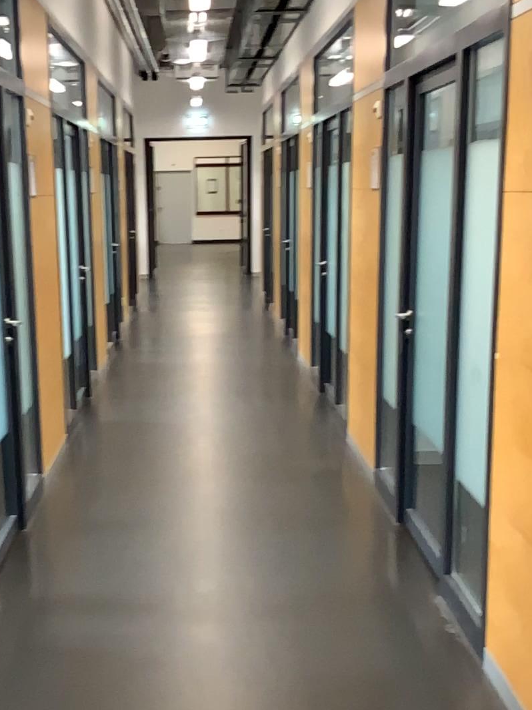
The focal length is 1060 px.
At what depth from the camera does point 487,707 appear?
130 inches

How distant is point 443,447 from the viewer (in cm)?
489

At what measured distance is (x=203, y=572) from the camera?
4442 millimetres

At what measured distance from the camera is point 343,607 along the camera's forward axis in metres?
4.09

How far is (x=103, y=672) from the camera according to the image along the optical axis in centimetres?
352

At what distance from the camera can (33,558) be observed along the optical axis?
4597 mm

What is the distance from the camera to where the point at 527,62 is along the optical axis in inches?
113

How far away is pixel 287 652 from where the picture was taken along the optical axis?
12.1 ft
